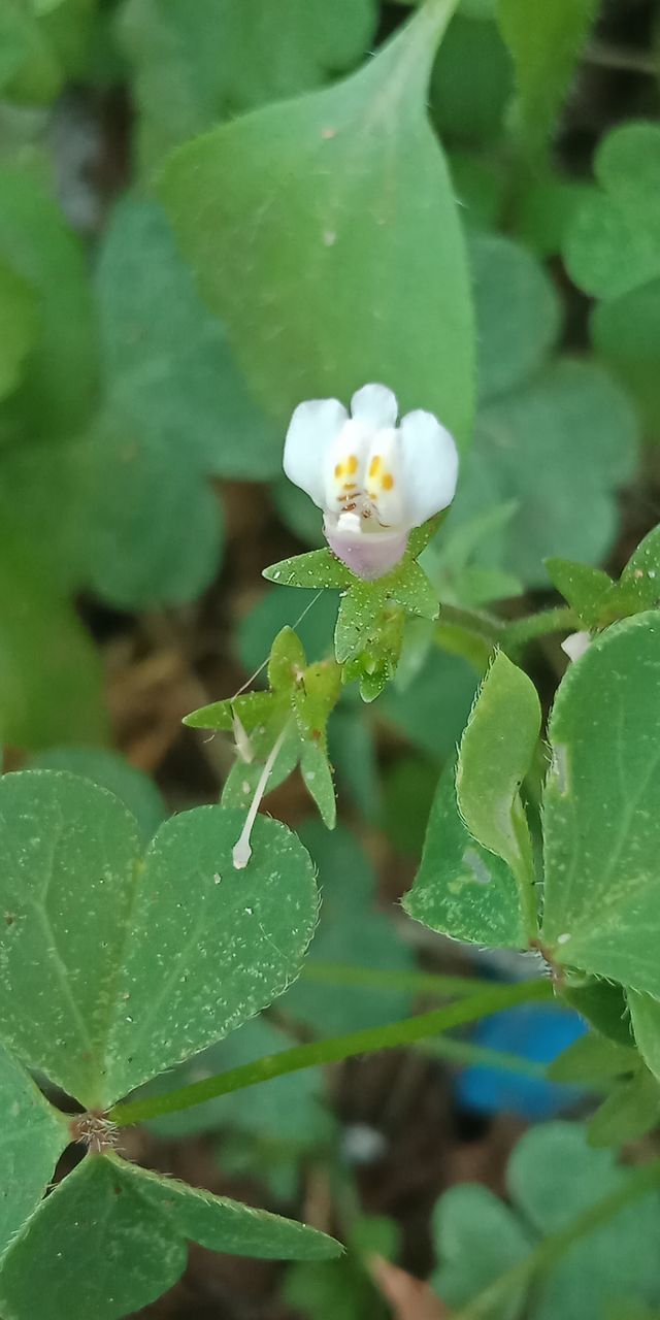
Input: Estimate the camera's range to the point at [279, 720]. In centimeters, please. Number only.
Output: 10.0
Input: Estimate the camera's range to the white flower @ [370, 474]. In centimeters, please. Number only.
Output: 9.4
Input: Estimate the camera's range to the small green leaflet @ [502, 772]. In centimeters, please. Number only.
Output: 9.6
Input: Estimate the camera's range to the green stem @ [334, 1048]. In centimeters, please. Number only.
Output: 10.0
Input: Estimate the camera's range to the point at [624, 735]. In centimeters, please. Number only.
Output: 9.6
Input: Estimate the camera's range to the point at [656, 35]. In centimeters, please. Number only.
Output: 13.9
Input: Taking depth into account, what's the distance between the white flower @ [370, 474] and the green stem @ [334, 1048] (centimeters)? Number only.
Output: 3.2
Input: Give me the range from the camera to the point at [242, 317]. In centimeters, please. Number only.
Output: 12.1
